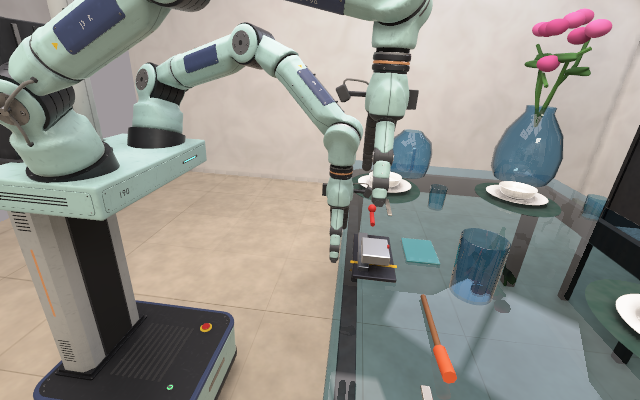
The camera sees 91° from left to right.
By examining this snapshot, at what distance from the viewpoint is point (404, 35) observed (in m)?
0.46

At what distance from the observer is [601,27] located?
1271 millimetres

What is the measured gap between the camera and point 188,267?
2116 mm

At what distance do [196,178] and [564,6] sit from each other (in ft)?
13.60

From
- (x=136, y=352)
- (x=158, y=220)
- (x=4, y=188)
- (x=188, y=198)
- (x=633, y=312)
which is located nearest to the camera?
(x=4, y=188)

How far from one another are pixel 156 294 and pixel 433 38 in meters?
3.28

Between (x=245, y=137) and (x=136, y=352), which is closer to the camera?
(x=136, y=352)

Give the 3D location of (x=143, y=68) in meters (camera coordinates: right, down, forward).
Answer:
(-0.555, -0.413, 0.982)

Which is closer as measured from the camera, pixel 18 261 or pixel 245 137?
pixel 18 261

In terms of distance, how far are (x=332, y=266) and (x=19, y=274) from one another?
1.99 metres

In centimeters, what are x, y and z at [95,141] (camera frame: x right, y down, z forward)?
(-51.1, -13.3, 71.1)

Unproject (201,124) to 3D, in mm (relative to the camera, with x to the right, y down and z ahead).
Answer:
(-1418, -904, 3741)

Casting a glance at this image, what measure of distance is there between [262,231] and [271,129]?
1505 mm

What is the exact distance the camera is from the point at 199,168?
12.999 feet

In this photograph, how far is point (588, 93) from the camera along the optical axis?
3140 millimetres

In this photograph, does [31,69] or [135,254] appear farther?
[135,254]

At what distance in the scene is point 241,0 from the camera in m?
3.20

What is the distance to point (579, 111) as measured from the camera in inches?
126.38

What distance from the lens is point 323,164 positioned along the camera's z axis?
374.8 centimetres

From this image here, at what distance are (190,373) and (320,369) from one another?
0.59 m

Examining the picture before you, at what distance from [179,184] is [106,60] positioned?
3.21 meters

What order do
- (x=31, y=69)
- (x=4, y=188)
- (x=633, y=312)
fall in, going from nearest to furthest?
(x=31, y=69), (x=4, y=188), (x=633, y=312)

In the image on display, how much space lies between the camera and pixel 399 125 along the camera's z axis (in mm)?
3474
